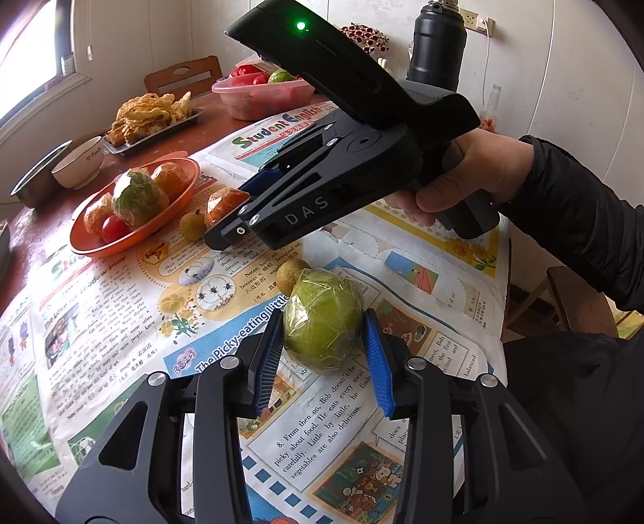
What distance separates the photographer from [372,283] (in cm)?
16.0

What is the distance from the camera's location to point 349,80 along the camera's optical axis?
0.08 metres

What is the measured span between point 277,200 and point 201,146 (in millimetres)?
287

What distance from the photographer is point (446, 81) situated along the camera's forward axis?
0.33 meters

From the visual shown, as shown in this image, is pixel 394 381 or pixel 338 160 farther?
pixel 338 160

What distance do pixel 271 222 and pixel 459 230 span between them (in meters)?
0.15

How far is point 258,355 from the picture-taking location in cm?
8.3

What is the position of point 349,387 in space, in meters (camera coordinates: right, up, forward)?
(0.014, -0.067, 0.116)

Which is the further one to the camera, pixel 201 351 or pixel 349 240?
pixel 349 240

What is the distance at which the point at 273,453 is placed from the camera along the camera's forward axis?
0.09 m

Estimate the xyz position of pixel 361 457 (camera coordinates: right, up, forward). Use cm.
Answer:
(1.9, -9.6, 9.0)

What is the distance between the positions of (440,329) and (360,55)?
152 mm

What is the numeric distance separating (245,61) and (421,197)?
20.97 inches

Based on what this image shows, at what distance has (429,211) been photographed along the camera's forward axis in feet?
0.48

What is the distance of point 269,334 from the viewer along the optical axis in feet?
0.32

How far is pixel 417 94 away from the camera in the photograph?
3.79 inches

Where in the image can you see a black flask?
(436,44)

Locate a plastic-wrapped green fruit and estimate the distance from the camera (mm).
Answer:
(322, 317), 100 mm

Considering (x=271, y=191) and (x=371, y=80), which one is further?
(x=271, y=191)
